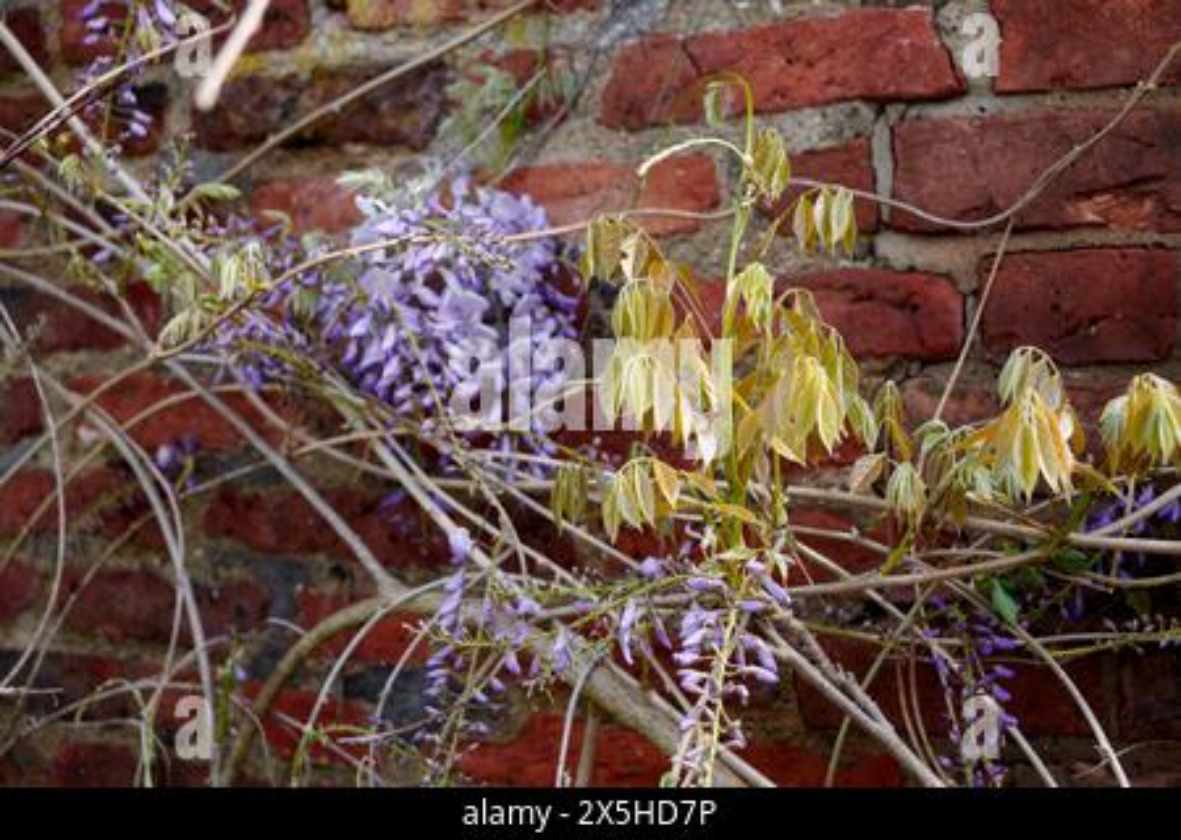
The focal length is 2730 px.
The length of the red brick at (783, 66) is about 0.21 m.
